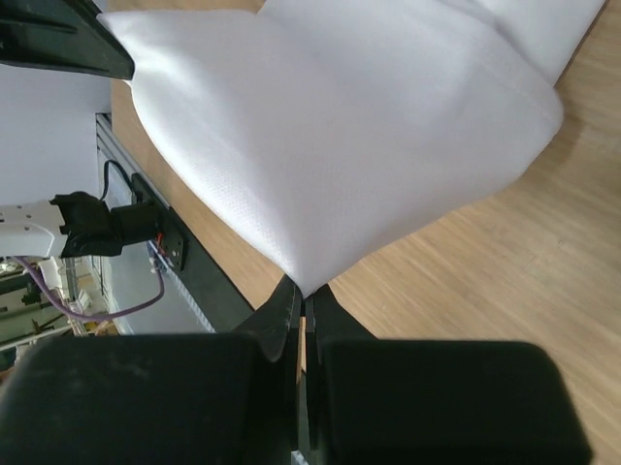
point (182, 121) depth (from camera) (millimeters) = 178
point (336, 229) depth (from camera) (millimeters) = 133
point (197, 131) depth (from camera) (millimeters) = 171
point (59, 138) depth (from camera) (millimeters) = 746
